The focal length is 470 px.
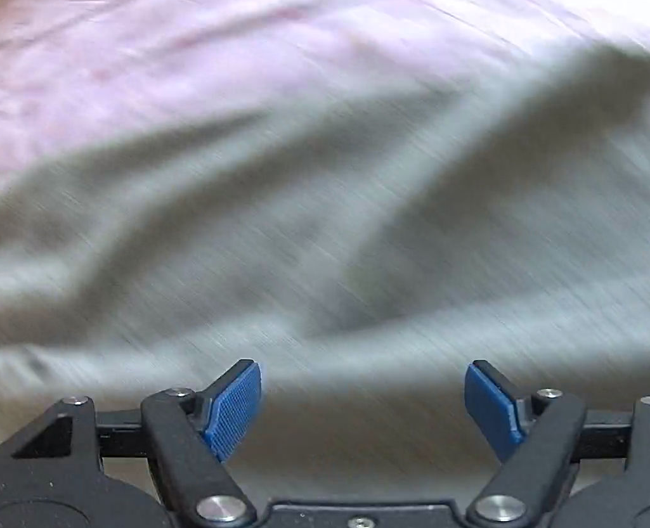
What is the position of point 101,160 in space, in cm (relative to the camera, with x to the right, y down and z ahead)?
(-17.7, -8.1, 34.1)

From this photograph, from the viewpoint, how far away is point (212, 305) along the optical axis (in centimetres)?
27.8

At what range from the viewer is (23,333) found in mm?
302

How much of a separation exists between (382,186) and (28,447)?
238 mm

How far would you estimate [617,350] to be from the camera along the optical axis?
207 mm

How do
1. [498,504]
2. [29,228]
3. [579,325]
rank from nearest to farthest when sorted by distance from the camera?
[498,504] → [579,325] → [29,228]

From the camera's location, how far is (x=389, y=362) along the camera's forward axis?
240 millimetres

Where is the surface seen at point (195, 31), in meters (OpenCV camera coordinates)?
(-0.118, -0.204, 0.376)

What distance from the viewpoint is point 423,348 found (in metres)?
0.238

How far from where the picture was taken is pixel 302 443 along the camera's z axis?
0.238 metres

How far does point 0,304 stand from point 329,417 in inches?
10.90

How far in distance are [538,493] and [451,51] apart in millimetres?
307

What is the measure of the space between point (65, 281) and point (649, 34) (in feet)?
1.535

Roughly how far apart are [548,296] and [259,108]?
0.228 meters

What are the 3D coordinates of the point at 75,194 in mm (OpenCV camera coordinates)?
(-194, -53, 329)

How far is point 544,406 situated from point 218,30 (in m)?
0.383

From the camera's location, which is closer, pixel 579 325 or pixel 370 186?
pixel 579 325

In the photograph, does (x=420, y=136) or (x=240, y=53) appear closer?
(x=420, y=136)

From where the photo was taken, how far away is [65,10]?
472 millimetres

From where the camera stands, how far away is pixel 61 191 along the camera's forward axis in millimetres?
338

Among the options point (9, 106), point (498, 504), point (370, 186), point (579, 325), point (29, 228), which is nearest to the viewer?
point (498, 504)

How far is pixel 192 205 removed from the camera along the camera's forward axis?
0.299 m
